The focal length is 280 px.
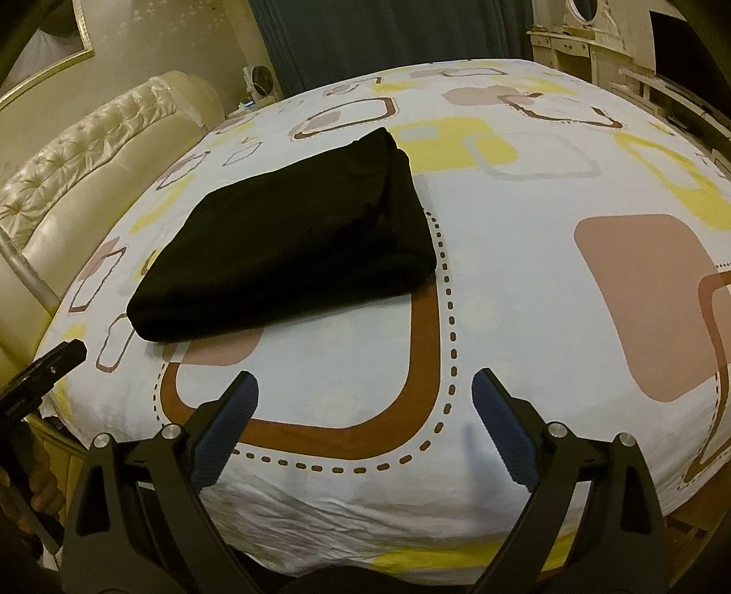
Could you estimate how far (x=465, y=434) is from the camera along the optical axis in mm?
130

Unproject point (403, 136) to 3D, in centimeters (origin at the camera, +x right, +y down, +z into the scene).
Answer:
(6.1, -25.3, 39.5)

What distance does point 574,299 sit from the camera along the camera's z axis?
0.511ft

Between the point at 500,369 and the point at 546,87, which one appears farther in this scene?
the point at 546,87

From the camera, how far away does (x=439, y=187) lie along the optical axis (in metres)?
0.275

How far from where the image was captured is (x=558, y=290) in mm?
164

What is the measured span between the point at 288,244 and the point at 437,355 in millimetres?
123

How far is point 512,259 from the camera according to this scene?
193 millimetres

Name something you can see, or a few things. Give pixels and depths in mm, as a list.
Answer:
- pants (297, 247): 186 mm

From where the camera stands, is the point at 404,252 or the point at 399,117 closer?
the point at 404,252

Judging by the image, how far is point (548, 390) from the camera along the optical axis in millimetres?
128

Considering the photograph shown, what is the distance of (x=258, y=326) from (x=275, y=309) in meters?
0.024

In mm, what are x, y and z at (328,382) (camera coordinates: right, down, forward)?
(-23, 55, 172)

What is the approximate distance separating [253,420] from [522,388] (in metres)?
0.169

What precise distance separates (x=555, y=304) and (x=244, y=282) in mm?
221

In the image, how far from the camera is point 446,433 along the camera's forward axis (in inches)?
5.23

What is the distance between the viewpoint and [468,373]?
0.496 ft
